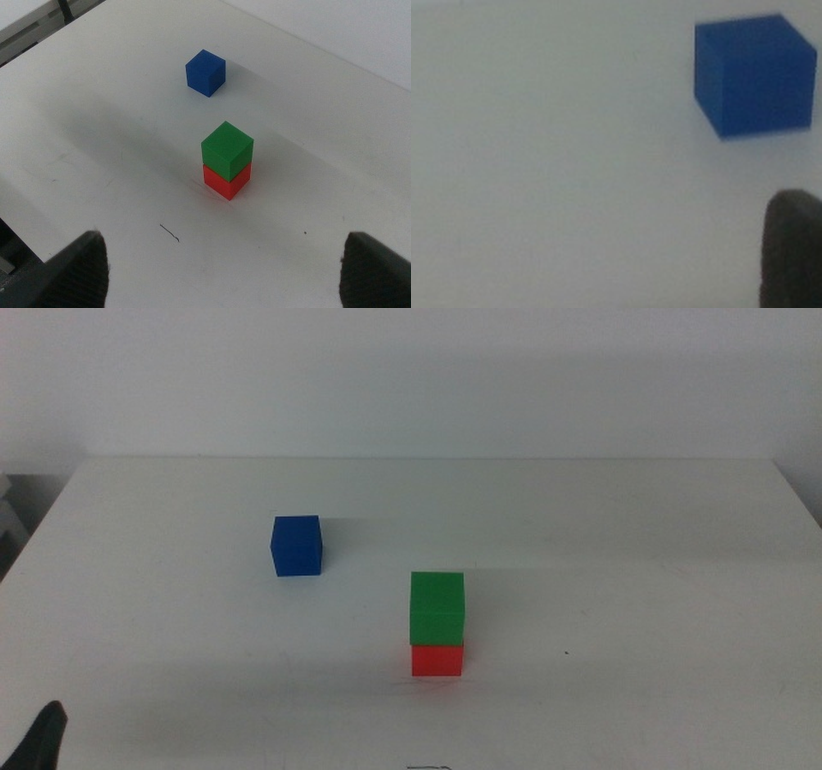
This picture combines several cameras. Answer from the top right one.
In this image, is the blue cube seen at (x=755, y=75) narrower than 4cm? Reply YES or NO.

NO

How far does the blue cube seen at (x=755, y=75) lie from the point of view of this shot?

16.6in.

